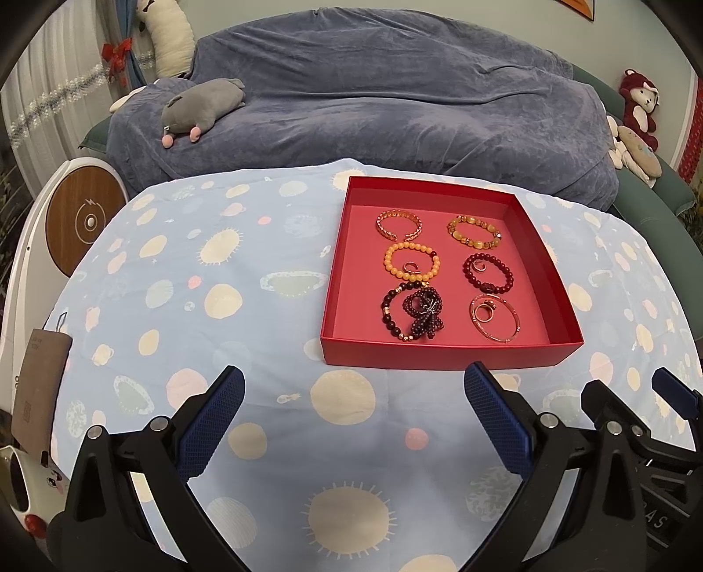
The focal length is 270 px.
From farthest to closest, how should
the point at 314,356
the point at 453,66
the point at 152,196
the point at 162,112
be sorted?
the point at 453,66
the point at 162,112
the point at 152,196
the point at 314,356

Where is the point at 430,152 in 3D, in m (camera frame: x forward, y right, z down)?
(0.781, 0.257, -0.436)

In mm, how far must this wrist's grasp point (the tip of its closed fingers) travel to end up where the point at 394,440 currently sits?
114

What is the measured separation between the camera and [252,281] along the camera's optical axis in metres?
0.29

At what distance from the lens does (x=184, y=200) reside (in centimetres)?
42.0

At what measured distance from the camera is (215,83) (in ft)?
2.70

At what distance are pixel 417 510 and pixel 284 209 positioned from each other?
1.303ft

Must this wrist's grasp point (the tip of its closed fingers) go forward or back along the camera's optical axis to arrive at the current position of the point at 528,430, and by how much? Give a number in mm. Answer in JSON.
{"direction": "back", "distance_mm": 70}

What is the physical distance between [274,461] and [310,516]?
0.181 feet

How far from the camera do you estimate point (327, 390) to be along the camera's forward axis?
220 millimetres

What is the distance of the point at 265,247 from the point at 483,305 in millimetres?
269

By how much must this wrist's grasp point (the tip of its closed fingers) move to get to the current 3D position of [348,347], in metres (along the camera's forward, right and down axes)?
(0.071, -0.003, 0.012)

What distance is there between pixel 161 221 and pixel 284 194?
23.3cm

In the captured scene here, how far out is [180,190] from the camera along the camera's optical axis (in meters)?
0.45

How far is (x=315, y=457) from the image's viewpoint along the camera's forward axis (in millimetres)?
183

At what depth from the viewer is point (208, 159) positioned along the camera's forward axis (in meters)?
0.80

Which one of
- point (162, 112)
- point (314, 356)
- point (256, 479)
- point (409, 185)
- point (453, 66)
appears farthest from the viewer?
point (453, 66)

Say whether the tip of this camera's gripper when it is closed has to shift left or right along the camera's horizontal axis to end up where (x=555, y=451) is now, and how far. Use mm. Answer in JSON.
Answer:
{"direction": "right", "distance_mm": 56}

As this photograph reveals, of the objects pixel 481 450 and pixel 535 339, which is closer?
pixel 481 450

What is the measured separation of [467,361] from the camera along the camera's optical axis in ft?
0.69

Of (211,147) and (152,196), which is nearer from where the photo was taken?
(152,196)

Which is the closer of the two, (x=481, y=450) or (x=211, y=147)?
(x=481, y=450)

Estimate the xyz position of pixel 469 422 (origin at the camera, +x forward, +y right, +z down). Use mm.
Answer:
(196, 101, 117)

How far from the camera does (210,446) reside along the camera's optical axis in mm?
72

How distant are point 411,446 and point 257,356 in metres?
0.16

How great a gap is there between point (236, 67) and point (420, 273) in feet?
4.83

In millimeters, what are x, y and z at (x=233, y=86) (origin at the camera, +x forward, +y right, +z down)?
(900, -543, -912)
